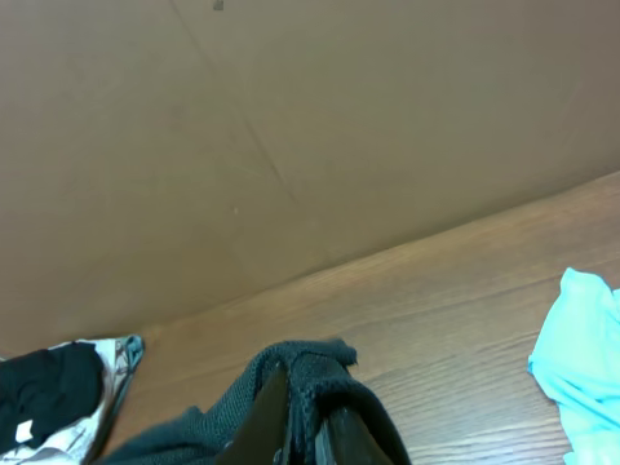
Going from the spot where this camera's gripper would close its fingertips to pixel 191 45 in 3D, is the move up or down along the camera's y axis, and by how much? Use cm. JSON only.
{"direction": "up", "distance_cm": 27.4}

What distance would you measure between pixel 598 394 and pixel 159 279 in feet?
2.486

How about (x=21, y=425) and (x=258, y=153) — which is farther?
(x=21, y=425)

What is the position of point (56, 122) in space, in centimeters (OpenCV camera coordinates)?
(-35.4, -15.4, 57.3)

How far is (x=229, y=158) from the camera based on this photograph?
0.663m

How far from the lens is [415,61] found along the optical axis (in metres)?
0.588

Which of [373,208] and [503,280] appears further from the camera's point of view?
[373,208]

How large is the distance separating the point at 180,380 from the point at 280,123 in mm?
554

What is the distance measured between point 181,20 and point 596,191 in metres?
0.745

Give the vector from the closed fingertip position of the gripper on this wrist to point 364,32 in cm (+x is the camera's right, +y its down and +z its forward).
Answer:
(7.4, -29.8, 45.7)

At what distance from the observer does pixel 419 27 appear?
0.555 meters

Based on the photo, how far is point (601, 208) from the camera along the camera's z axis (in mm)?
732

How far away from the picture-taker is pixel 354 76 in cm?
59.5

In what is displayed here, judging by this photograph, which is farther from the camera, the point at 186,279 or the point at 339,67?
the point at 186,279

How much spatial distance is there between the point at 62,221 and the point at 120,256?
124mm

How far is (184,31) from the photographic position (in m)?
0.518

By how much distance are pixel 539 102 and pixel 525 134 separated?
0.060m

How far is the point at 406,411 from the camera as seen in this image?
0.632m

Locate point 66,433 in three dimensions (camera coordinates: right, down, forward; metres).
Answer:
(-0.443, 0.365, 0.748)

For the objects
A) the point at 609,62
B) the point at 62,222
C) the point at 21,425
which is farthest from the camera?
the point at 21,425

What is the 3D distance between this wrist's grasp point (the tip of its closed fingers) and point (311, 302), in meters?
0.756

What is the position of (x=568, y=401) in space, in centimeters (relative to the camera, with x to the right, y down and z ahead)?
(33.7, 22.0, 54.8)

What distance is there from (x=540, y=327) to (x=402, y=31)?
47.6cm

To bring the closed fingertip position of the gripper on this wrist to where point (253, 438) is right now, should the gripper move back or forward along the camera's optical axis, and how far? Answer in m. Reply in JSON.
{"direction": "back", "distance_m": 0.035}

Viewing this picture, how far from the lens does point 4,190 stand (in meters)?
0.644

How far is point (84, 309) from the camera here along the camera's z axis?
902 mm

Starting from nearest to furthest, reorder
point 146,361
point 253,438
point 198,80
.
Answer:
point 253,438, point 198,80, point 146,361
